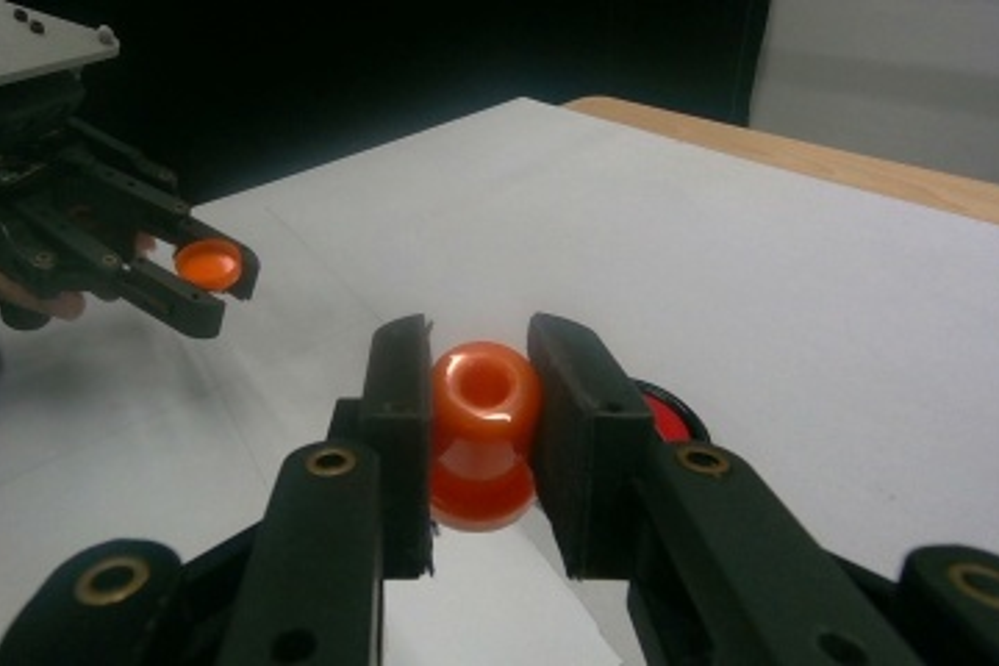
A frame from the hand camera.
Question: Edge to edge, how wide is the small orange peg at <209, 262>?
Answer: roughly 26 mm

